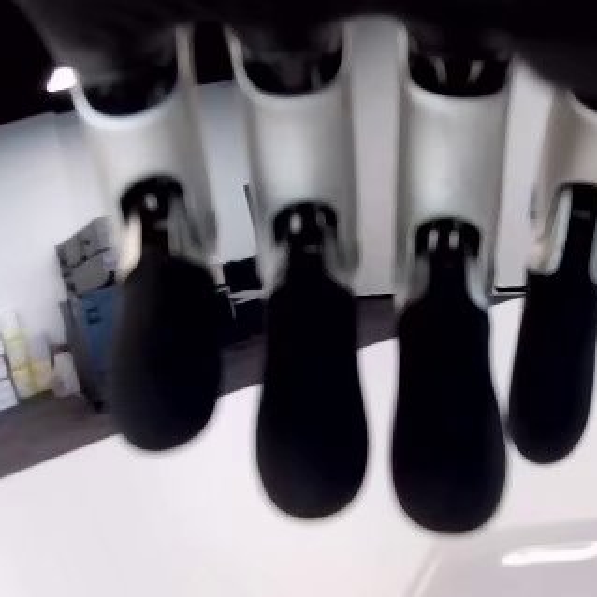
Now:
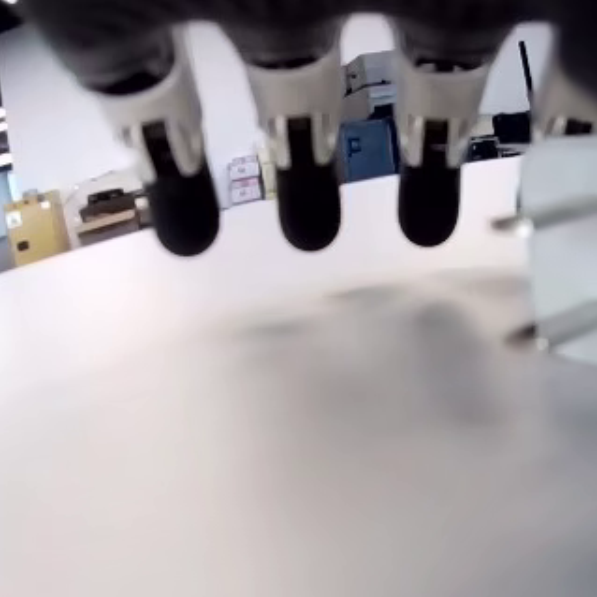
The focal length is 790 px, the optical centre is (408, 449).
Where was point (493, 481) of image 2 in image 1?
out of view
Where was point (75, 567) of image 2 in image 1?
out of view
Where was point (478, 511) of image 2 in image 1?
out of view
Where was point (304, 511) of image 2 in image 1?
out of view
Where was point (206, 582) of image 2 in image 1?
out of view
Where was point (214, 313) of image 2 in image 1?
out of view
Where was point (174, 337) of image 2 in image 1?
out of view
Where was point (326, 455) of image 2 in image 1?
out of view
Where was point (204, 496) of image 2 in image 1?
out of view
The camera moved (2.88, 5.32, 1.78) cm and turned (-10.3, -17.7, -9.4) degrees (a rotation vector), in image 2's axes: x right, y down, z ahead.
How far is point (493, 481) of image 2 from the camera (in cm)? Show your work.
Same point in image 1: out of view, so can't triangulate
Depth ≈ 7.3 cm
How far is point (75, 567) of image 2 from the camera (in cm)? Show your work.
Same point in image 1: out of view, so can't triangulate
Depth ≈ 6.9 cm
